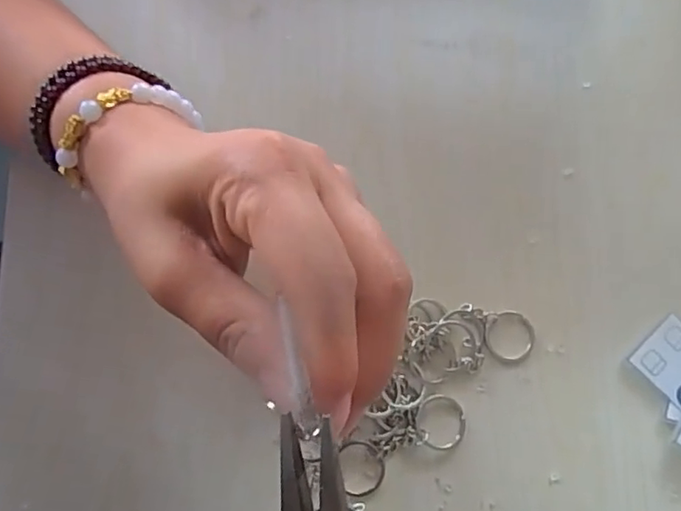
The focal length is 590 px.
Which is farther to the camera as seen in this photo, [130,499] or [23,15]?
[130,499]

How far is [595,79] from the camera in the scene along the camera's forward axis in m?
0.323

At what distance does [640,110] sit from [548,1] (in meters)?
0.079

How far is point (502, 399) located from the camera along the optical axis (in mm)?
282

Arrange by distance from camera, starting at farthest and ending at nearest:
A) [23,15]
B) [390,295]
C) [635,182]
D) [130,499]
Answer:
[635,182]
[130,499]
[23,15]
[390,295]

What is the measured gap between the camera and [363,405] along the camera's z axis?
162 mm

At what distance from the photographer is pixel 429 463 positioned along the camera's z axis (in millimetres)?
275

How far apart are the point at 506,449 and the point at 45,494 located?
8.40 inches

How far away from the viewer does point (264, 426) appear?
10.74 inches

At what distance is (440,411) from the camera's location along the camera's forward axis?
280 millimetres

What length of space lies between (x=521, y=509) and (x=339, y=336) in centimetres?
17.9

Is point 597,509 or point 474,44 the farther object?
point 474,44

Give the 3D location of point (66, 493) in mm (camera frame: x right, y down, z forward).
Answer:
(-124, 108, 271)

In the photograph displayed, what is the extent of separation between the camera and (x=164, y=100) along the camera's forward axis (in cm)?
22.5

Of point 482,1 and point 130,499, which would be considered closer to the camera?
point 130,499

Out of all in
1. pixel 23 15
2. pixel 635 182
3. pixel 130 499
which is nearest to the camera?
pixel 23 15

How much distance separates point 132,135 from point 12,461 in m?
0.172

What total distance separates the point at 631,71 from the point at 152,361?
0.972ft

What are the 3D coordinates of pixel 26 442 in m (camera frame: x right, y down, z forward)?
(-0.146, 0.087, 0.276)

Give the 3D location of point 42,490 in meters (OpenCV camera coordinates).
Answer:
(-0.136, 0.107, 0.271)

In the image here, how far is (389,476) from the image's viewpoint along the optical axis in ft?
0.892

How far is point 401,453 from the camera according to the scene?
0.897 ft

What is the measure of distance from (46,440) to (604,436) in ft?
0.861
